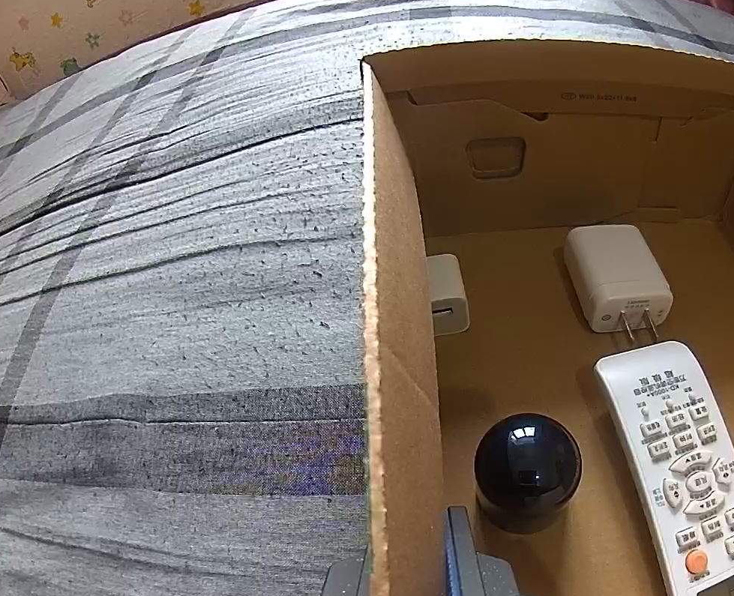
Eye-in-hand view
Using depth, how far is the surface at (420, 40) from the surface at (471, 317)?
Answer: Around 16.6 inches.
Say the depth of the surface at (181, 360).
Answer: 9.5 inches or so.
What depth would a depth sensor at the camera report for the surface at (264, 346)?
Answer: Depth: 9.2 inches.
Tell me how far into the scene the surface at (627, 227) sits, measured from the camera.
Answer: Close to 8.3 inches.
